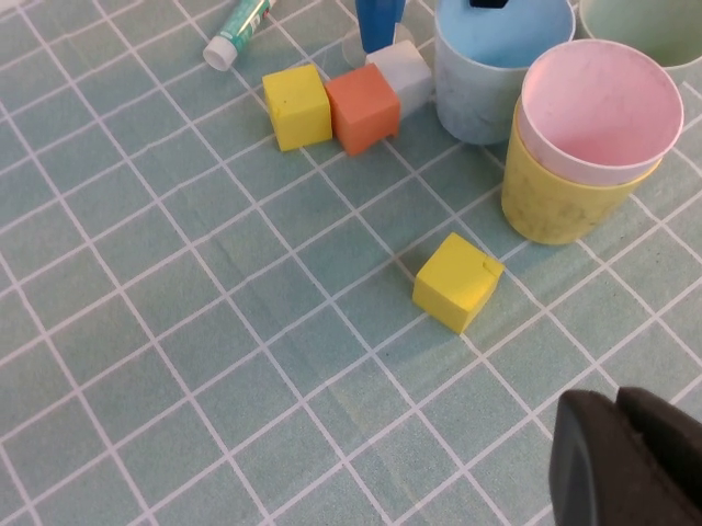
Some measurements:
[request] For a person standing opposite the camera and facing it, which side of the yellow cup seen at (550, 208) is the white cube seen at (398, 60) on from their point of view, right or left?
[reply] right
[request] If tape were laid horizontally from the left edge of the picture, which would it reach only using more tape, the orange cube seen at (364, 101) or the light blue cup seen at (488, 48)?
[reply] the light blue cup
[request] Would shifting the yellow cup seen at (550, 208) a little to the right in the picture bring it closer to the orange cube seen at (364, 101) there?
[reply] no
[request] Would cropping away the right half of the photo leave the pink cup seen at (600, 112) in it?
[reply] no
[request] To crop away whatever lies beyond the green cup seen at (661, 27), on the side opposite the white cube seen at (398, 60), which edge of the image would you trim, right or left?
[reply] right
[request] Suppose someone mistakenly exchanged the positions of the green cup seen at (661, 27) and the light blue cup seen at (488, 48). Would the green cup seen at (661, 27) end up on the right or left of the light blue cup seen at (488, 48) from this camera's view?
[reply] left
